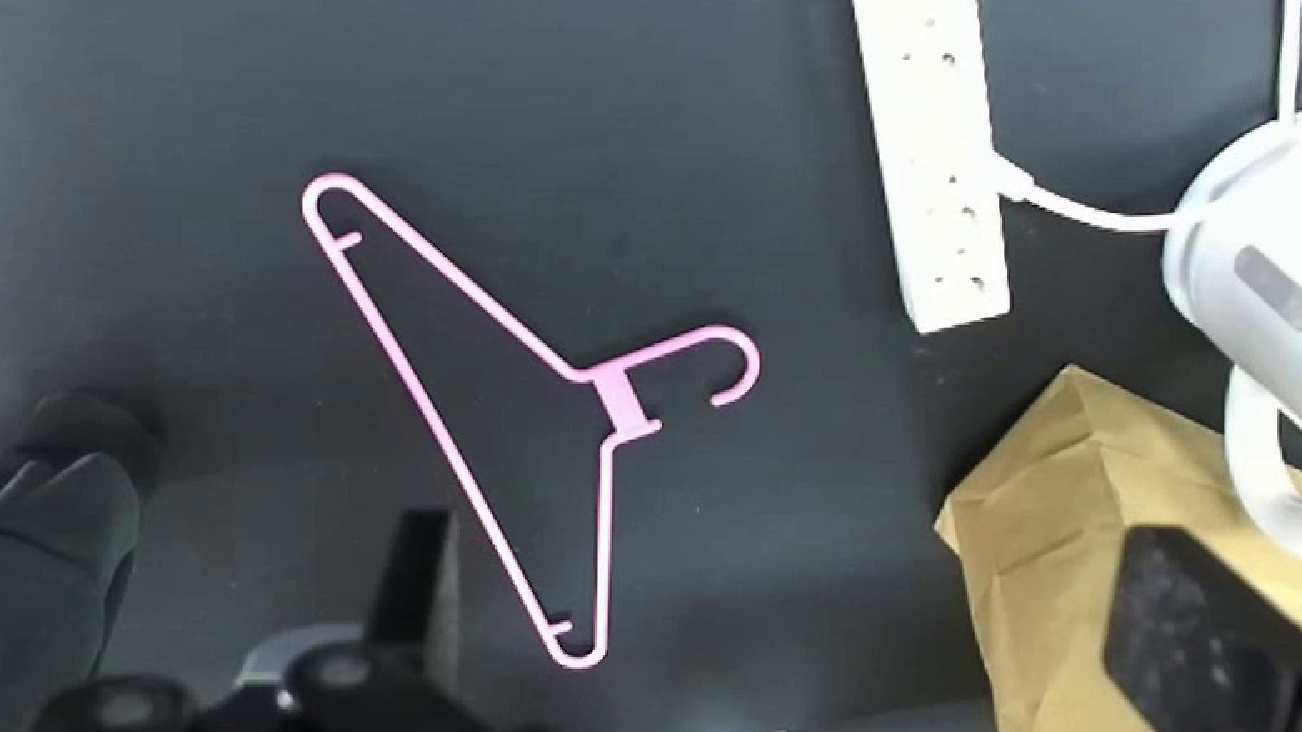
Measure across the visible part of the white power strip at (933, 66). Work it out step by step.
Real span: about 5.6 cm
Edge pixels: (865, 78), (982, 59)
Span in the image = sqrt((982 - 865)^2 + (78 - 59)^2) = 119 px
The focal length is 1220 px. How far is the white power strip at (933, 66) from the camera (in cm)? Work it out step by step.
Distance from the camera = focal length * real span / span in the image = 1220 * 5.6 / 119 = 57.4 cm
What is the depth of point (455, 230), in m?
0.678
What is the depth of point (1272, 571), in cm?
62.9
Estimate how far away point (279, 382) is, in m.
0.734
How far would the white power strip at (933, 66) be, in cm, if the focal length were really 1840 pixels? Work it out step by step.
Distance from the camera = focal length * real span / span in the image = 1840 * 5.6 / 119 = 86.6 cm
